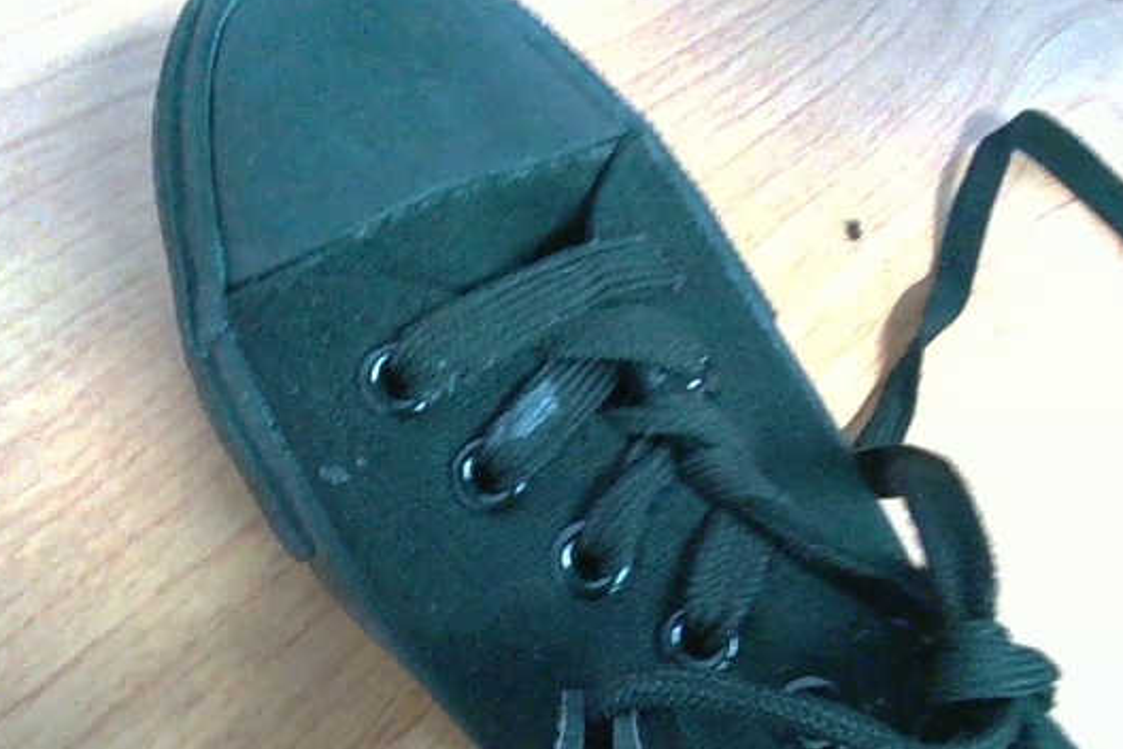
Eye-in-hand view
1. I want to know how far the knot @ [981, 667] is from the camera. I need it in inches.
3.5 inches
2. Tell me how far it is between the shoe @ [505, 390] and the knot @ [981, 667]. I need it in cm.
6.4 centimetres
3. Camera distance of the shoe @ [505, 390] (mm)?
106 millimetres
